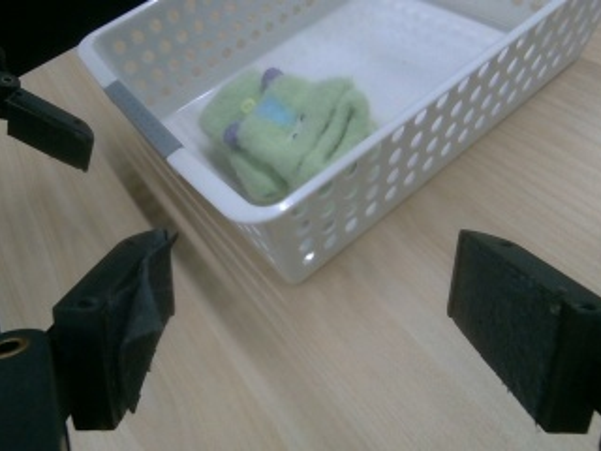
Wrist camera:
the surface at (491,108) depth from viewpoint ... 24.3 centimetres.
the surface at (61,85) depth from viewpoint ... 38.0 centimetres.
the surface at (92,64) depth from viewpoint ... 24.0 centimetres.
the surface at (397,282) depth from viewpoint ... 22.6 centimetres.
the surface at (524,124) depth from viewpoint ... 27.3 centimetres.
